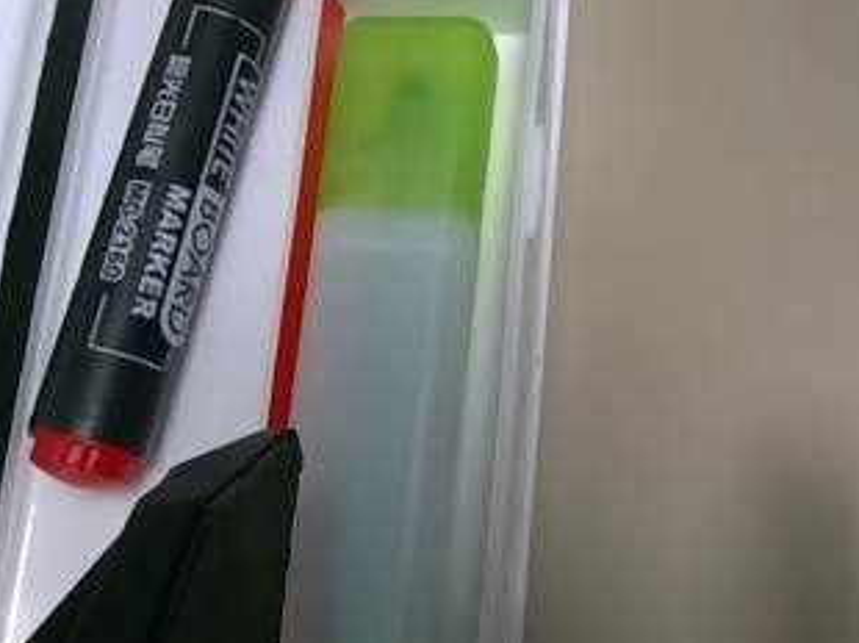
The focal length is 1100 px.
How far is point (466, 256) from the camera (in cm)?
17.1
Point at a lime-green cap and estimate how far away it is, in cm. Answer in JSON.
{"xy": [417, 81], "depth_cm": 17.6}
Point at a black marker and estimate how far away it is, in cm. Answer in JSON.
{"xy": [131, 311], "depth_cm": 16.8}
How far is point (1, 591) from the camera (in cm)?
16.6
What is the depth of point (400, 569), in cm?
16.0
